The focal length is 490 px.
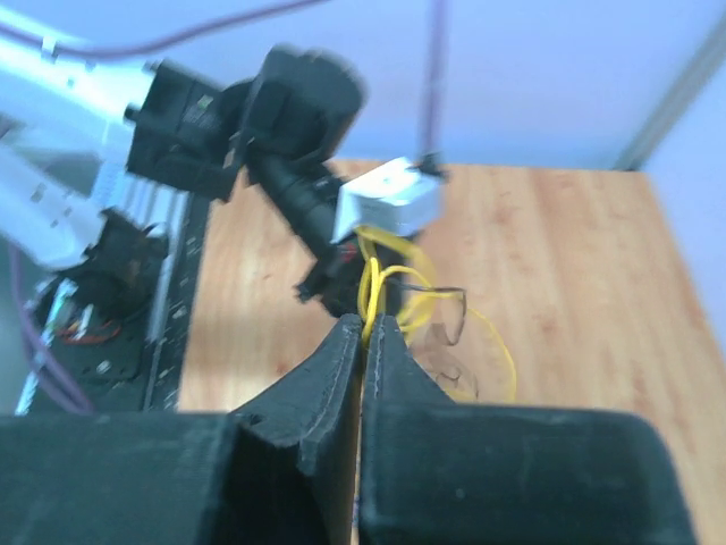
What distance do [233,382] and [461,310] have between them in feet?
0.99

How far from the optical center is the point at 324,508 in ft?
0.22

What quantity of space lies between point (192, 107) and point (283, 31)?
0.35m

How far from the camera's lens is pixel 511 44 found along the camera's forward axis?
25.49 inches

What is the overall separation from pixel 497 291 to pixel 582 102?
0.33 m

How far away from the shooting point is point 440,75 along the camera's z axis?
68.9 centimetres

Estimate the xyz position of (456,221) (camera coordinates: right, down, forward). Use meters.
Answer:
(0.141, -0.076, 0.727)

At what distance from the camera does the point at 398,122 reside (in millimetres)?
760

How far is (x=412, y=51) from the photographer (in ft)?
2.16

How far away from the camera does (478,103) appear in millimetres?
734

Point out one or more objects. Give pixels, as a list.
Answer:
- yellow cable [370,278]

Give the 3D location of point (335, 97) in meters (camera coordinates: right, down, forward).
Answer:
(-0.018, -0.117, 0.325)

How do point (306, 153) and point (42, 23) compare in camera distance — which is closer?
point (306, 153)

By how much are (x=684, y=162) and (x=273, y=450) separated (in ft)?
2.82

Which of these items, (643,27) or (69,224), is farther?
(643,27)

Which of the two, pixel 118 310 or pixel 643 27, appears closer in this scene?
pixel 118 310

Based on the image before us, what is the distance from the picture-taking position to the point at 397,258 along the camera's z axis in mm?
346

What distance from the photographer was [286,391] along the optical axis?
0.09 m
